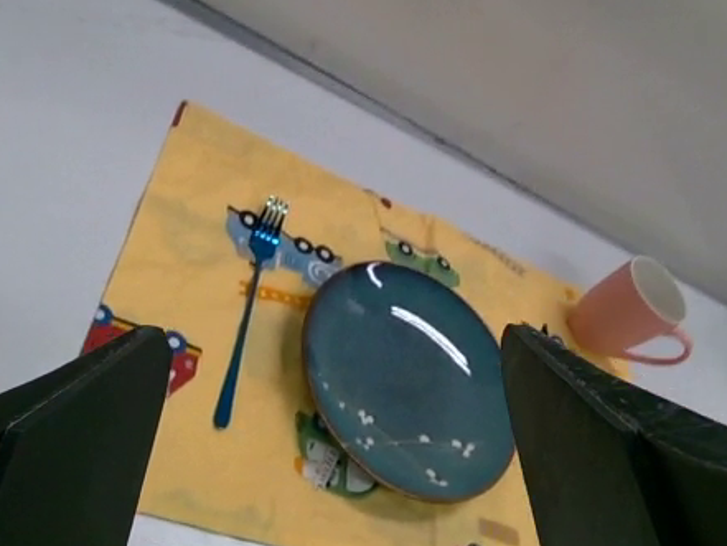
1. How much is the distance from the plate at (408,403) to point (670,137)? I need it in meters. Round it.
0.50 m
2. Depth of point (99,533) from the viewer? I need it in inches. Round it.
4 in
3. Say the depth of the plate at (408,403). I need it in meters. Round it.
0.54 m
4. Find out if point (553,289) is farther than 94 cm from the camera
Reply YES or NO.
NO
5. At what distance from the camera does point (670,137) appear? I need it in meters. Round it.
0.79 m
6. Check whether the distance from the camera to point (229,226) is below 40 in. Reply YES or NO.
YES
